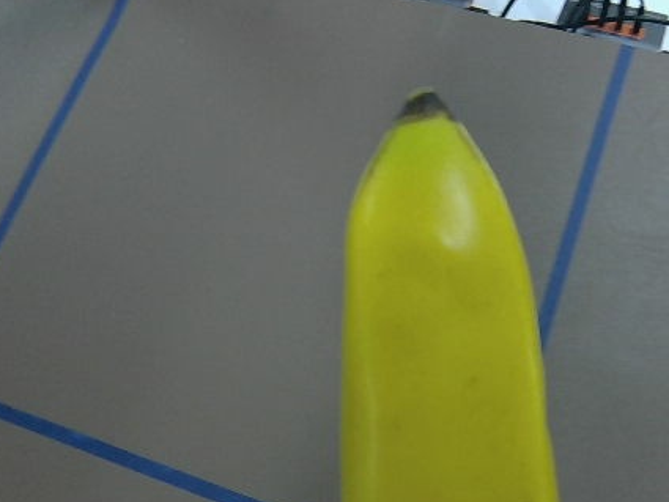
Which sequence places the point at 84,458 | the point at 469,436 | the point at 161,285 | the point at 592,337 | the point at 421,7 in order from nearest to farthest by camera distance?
1. the point at 469,436
2. the point at 592,337
3. the point at 84,458
4. the point at 161,285
5. the point at 421,7

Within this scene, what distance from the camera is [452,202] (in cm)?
13.3

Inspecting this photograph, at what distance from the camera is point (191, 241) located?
1.746 ft

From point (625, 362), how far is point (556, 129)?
17.5cm

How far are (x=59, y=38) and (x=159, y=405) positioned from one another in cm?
32.8

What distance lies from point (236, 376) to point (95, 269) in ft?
0.449

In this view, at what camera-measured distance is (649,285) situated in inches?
18.12

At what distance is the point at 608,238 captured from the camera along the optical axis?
47.8cm

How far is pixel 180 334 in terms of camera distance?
506 millimetres

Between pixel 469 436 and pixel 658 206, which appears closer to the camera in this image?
pixel 469 436

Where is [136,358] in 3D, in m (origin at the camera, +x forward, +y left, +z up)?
(0.505, 0.135, -0.073)

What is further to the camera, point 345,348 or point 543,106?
point 543,106

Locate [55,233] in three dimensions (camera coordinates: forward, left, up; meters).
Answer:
(0.555, 0.205, 0.012)

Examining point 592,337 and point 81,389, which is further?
point 81,389

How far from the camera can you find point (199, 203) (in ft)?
1.782

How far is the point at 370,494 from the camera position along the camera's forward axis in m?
0.123

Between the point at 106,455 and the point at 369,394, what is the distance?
402 mm

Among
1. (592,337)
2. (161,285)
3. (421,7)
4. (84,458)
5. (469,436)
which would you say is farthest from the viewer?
(421,7)

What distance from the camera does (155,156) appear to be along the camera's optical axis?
22.27 inches

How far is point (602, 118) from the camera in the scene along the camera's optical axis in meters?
0.512

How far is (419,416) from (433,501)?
0.014m

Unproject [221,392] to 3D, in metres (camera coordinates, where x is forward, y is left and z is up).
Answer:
(0.484, 0.075, -0.094)

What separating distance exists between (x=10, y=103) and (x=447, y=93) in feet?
1.145
